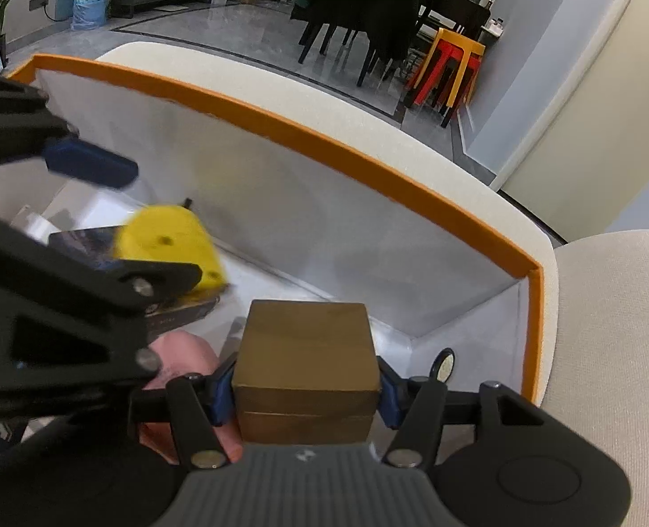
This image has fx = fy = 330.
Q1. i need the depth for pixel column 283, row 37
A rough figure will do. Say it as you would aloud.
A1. two hundred seven centimetres

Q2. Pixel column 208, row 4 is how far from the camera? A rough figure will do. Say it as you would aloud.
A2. two hundred forty centimetres

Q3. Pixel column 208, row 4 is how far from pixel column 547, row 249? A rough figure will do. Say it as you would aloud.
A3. three hundred fifty-seven centimetres

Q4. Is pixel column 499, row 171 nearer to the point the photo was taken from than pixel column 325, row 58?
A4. yes

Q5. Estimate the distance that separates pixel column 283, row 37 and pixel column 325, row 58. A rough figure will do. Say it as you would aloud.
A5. forty-four centimetres

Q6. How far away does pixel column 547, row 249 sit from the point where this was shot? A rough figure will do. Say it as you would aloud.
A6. thirty-two centimetres

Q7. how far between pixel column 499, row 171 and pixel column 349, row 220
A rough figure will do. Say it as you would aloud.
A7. one hundred sixty-four centimetres

